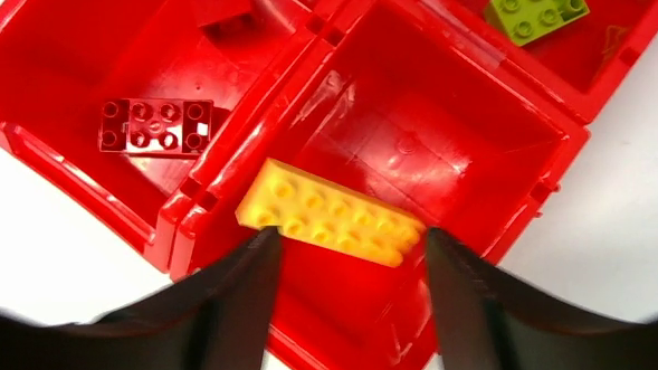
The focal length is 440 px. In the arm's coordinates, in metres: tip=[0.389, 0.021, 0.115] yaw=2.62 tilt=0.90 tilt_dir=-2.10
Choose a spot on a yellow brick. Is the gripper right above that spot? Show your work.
Yellow brick: pixel (314, 210)
Spot straight below the gripper: (352, 225)
Gap right in the image ≈ -0.017 m
Gap up in the image ≈ 0.008 m
Image right, in the arm's axes = (cos(yaw), sin(yaw)) = (cos(2.62), sin(2.62)) = (-0.867, 0.498)
Image up, in the arm's axes = (-sin(yaw), cos(yaw)) = (-0.498, -0.867)
Move = gap right × image right + gap up × image up = -0.017 × (-0.867, 0.498) + 0.008 × (-0.498, -0.867) = (0.011, -0.015) m
Goal = tip + move = (0.389, 0.021) + (0.011, -0.015) = (0.400, 0.006) m
Length of the move = √(0.011² + (-0.015)²) = 0.019 m
Lined up (within 0.02 m)? 0.019 < 0.02, so yes
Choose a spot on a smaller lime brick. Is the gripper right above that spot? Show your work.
Smaller lime brick: pixel (545, 3)
Spot straight below the gripper: (352, 225)
Gap right in the image ≈ 0.108 m
Gap up in the image ≈ 0.121 m
Image right, in the arm's axes = (cos(yaw), sin(yaw)) = (cos(2.62), sin(2.62)) = (-0.867, 0.498)
Image up, in the arm's axes = (-sin(yaw), cos(yaw)) = (-0.498, -0.867)
Move = gap right × image right + gap up × image up = 0.108 × (-0.867, 0.498) + 0.121 × (-0.498, -0.867) = (-0.154, -0.051) m
Goal = tip + move = (0.389, 0.021) + (-0.154, -0.051) = (0.235, -0.030) m
Length of the move = √((-0.154)² + (-0.051)²) = 0.162 m
Lined up (within 0.02 m)? 0.162 ≥ 0.02, so no
